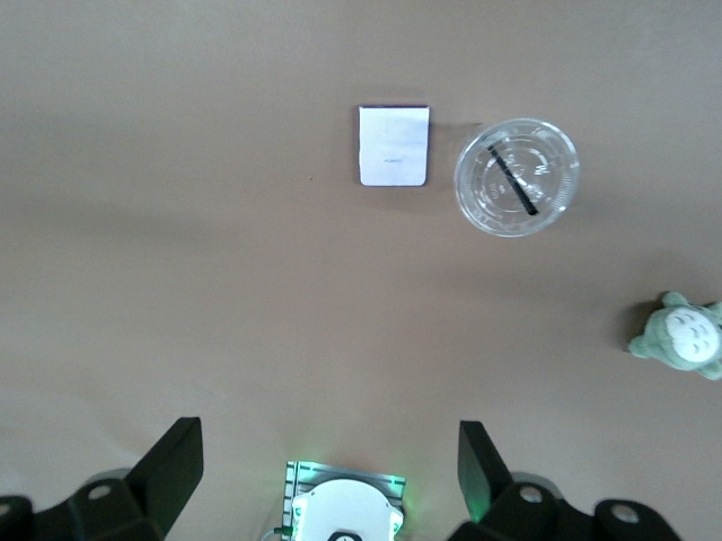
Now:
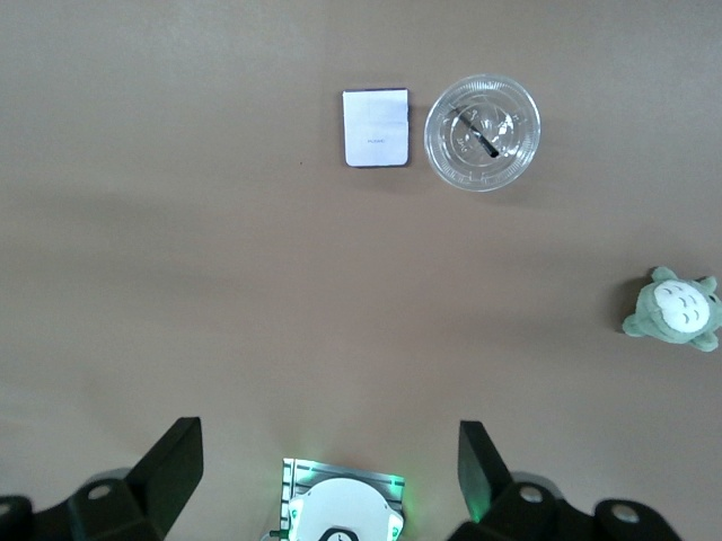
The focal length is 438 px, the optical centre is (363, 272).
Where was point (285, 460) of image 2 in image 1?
[289, 462]
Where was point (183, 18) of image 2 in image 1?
[181, 17]
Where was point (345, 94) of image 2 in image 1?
[362, 110]
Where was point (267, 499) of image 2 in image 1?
[270, 498]
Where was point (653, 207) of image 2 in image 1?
[671, 234]
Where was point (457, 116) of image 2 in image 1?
[493, 159]
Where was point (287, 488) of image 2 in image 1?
[289, 486]
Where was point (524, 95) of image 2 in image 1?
[564, 142]
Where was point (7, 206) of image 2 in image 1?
out of view
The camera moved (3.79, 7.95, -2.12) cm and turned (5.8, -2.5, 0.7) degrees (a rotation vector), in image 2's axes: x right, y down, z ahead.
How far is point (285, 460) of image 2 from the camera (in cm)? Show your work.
In image 1: (289, 462)
Lens distortion: small
Without the rotation = (289, 462) rotated by (-5.8, 2.5, -0.7) degrees = (308, 517)
Shift in y = 517 − 460 = 57 px
Pixels from centre = 517 − 272 = 245 px
Depth = (focal length × move down − pixels from centre × move ahead) / shift = (438 × 7.95 − 245 × (-2.12)) / 57 = (3482.1 − (-519.4)) / 57 = 4001.5 / 57 = 70.2 cm
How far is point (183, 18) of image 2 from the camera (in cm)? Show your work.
In image 1: (181, 17)
Lens distortion: small
Without the rotation = (181, 17) rotated by (-5.8, 2.5, -0.7) degrees = (209, 79)
Shift in y = 79 − 18 = 61 px
Pixels from centre = 79 − 272 = -193 px
Depth = (focal length × move down − pixels from centre × move ahead) / shift = (438 × 7.95 − (-193) × (-2.12)) / 61 = (3482.1 − 409.16) / 61 = 3072.94 / 61 = 50.4 cm
